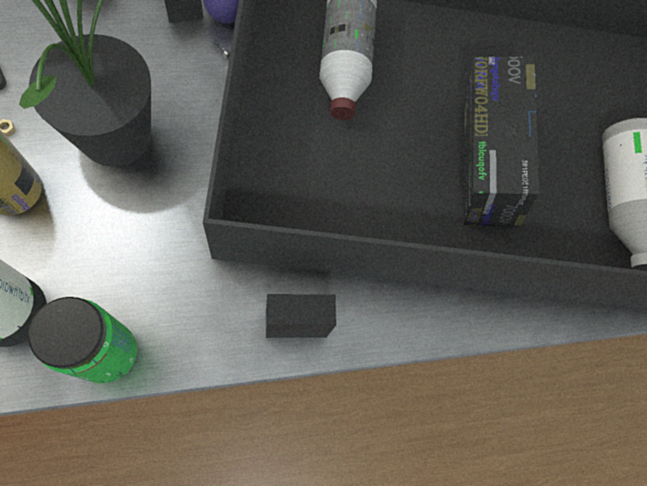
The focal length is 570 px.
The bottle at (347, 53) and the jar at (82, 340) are 42.7 centimeters apart.
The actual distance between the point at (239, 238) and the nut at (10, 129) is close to 31.7 centimeters.
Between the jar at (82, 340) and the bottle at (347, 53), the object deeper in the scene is the bottle.
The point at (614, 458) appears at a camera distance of 123.5 centimeters.
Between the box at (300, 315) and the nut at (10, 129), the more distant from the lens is the nut.
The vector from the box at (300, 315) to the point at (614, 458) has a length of 102.7 centimeters.
